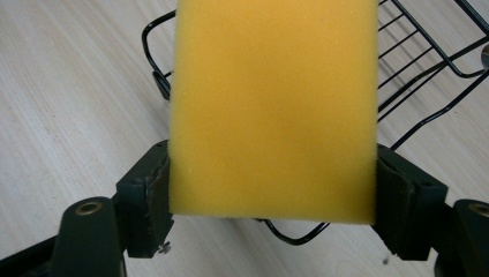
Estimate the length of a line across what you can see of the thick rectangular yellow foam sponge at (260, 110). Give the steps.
True size ≈ 6.4 cm
Edge pixels: (171, 109), (375, 112)
Apparent size = √((375 − 171)² + (112 − 109)²) = 204 px
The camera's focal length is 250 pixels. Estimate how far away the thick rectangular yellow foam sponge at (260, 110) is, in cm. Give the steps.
Depth = focal length × true size ÷ apparent size = 250 × 6.4 ÷ 204 = 7.8 cm
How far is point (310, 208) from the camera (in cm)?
7.7
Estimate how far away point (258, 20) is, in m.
0.08
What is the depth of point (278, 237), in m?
0.14
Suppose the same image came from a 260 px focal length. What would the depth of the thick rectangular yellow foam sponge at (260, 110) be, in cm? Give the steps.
Depth = focal length × true size ÷ apparent size = 260 × 6.4 ÷ 204 = 8.2 cm
